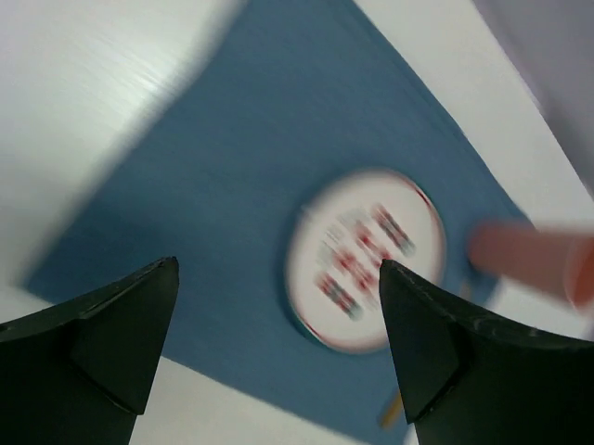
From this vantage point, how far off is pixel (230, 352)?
It's roughly 14.0 in from the lens.
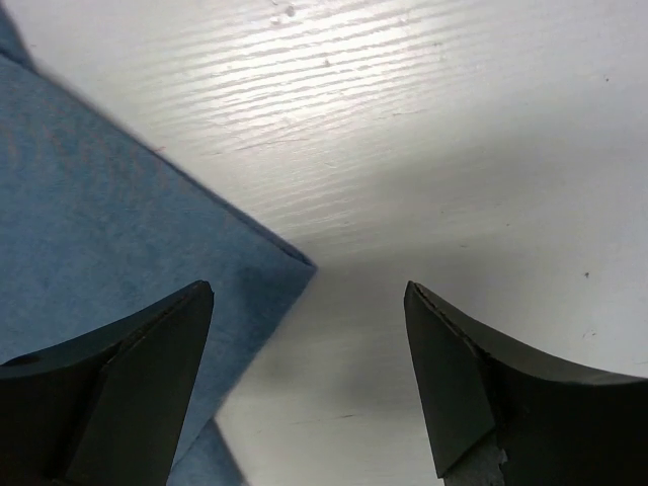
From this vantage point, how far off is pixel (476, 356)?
It's roughly 3.2 in from the lens.
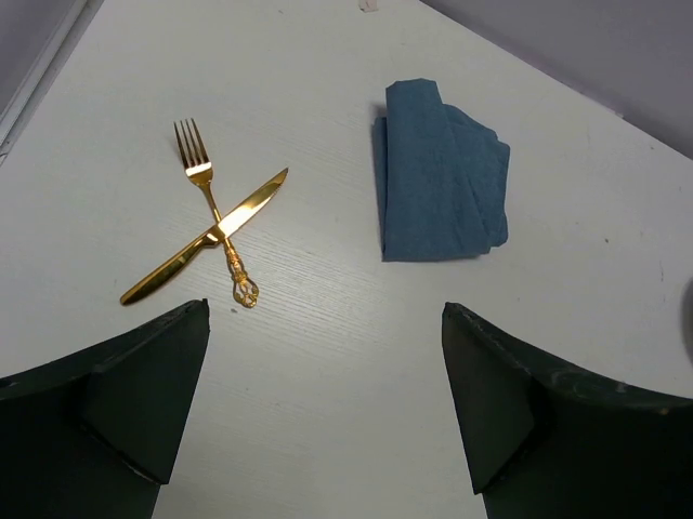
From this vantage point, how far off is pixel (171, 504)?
It's roughly 15.1 in from the lens.
